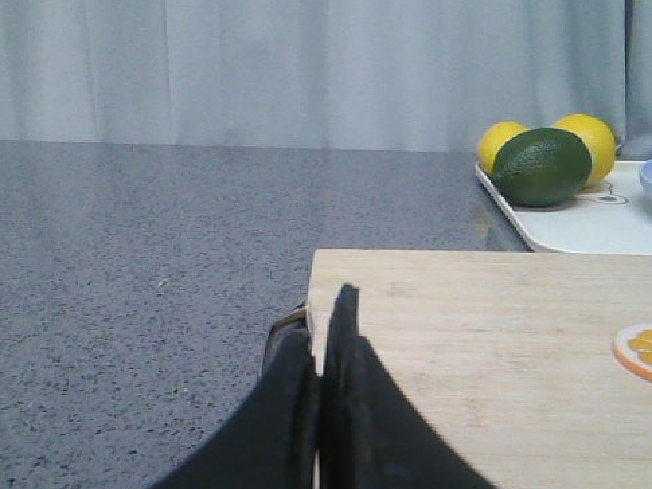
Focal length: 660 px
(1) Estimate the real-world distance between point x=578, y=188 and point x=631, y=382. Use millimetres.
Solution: 298 mm
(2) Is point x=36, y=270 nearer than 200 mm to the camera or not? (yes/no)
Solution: no
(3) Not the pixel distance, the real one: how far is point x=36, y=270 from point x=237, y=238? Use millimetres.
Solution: 136 mm
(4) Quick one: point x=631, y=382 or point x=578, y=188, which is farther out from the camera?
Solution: point x=578, y=188
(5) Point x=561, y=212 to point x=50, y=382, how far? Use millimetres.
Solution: 412 mm
